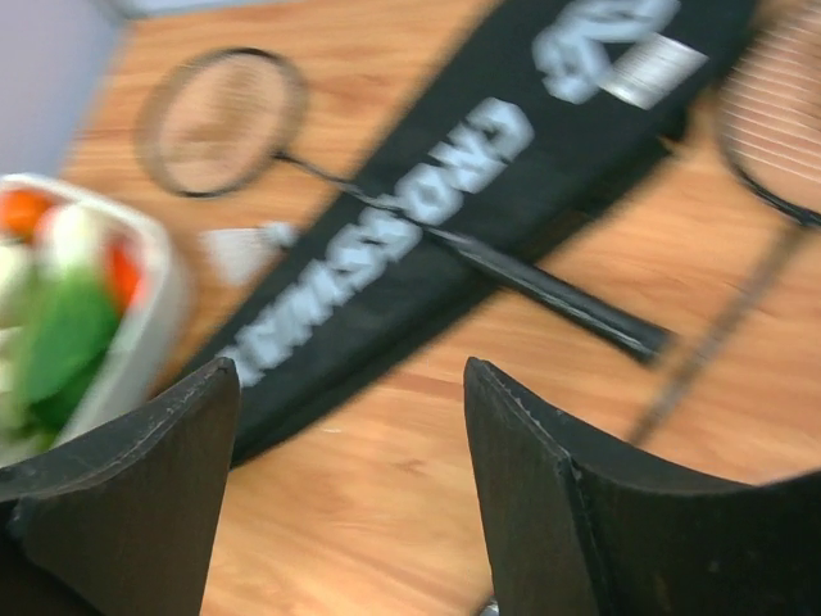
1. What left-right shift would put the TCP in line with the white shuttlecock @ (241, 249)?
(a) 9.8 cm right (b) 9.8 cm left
b
